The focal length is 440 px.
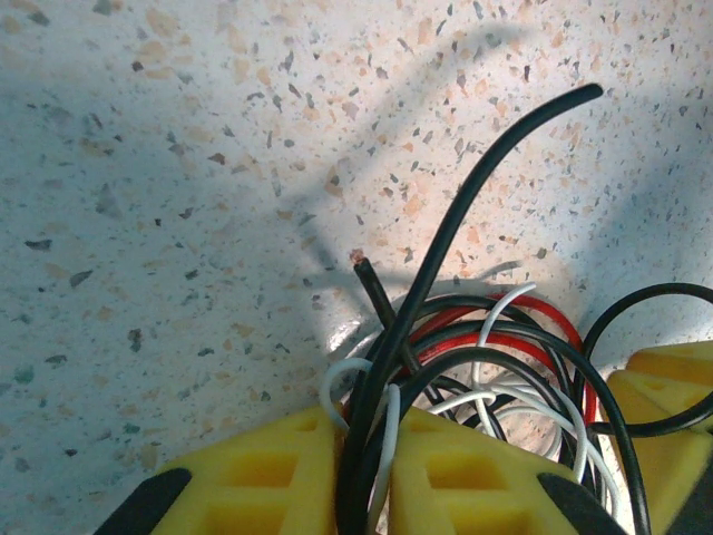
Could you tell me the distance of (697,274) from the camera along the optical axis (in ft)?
0.552

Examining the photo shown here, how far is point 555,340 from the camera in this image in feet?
0.380

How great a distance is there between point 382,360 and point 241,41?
61 millimetres

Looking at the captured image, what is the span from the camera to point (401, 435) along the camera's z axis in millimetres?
75

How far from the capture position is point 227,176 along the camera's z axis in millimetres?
78

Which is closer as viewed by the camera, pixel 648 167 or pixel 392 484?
pixel 392 484

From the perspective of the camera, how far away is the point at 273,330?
89mm

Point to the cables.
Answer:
[478, 356]

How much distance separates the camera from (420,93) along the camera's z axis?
92 millimetres

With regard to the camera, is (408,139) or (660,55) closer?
(408,139)

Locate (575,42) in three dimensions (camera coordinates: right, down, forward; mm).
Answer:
(55, -57, 109)

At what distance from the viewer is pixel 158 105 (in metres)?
0.070

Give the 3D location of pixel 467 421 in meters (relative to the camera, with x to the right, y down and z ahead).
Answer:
(0.030, 0.042, 0.116)

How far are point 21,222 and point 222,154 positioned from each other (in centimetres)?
3.2

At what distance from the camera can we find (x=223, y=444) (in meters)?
0.071

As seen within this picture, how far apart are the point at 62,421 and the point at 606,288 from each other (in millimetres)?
150

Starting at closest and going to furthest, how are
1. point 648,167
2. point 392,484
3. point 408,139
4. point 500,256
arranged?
point 392,484 → point 408,139 → point 500,256 → point 648,167

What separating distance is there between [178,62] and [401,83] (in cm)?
4.3
